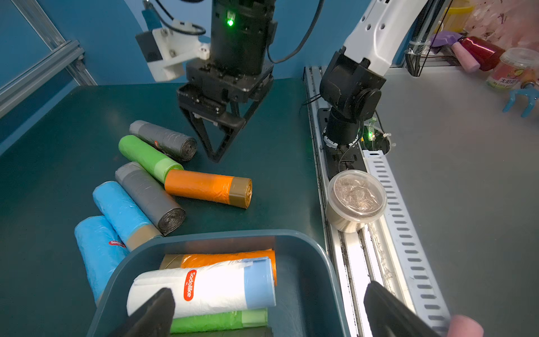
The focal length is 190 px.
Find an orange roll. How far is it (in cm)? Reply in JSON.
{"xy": [227, 190], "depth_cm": 30.4}
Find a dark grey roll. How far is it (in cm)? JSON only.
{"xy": [156, 202], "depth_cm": 29.0}
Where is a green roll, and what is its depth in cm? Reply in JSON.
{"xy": [135, 150], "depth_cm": 36.1}
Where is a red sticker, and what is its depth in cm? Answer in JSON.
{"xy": [189, 279], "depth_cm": 18.5}
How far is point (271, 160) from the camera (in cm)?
37.9
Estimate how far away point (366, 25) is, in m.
0.257
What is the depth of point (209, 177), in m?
0.315
